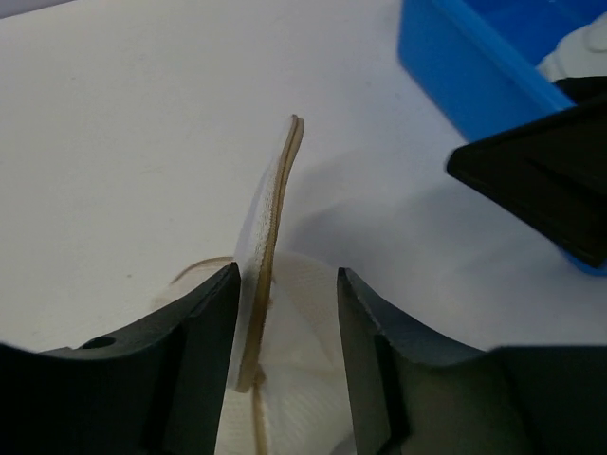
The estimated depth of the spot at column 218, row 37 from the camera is 47.5 centimeters.
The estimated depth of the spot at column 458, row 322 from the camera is 32.0 centimeters.
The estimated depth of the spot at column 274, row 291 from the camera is 32.9 centimeters.
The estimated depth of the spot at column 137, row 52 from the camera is 46.3 centimeters.
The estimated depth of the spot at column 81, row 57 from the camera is 45.9 centimeters.
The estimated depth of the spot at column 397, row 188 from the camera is 37.8 centimeters.
